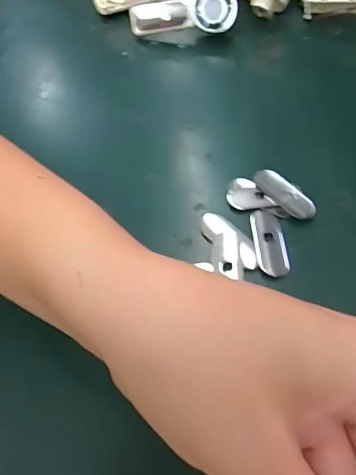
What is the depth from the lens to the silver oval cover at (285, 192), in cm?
31.0
